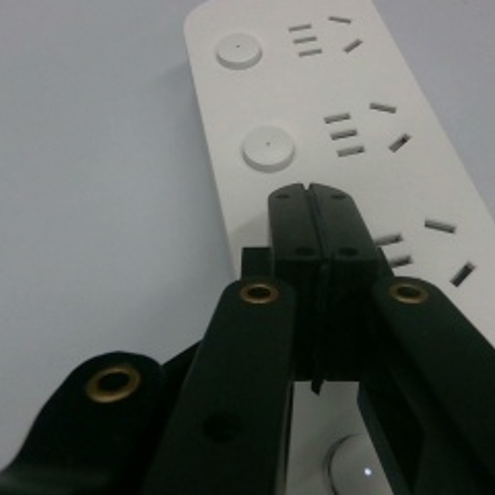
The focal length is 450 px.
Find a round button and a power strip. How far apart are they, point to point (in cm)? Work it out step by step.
Round button: pixel (240, 48), depth ≈ 14.8 cm
Power strip: pixel (318, 116), depth ≈ 13.6 cm
Offset across the image ≈ 3.6 cm
Depth offset = 14.8 − 13.6 = 1.2 cm
Distance = √(offset across the image² + depth offset²) = √(3.6² + 1.2²) = 3.8 cm
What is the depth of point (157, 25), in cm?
20.5
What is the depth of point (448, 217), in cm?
11.8
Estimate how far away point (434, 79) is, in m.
0.183
